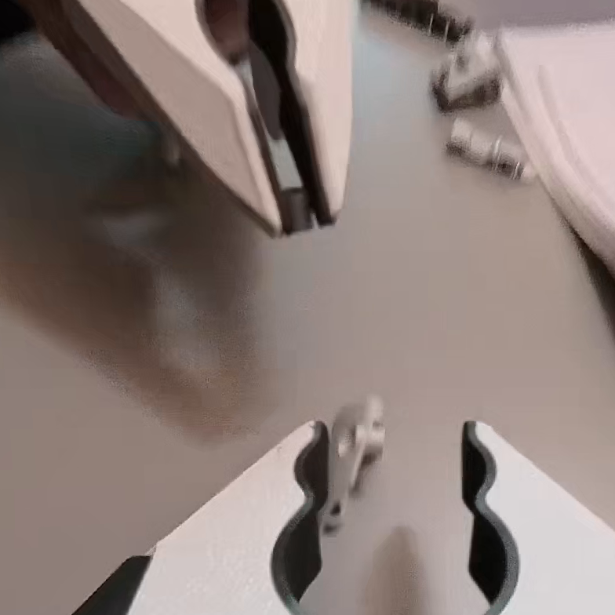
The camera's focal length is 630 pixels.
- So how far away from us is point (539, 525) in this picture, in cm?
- 9.0 cm
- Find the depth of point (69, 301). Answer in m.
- 0.231 m
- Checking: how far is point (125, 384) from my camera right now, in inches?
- 8.3 in
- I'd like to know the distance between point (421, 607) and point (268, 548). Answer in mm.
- 93 mm
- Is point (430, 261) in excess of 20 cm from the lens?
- yes
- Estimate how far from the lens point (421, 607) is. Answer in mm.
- 160 mm
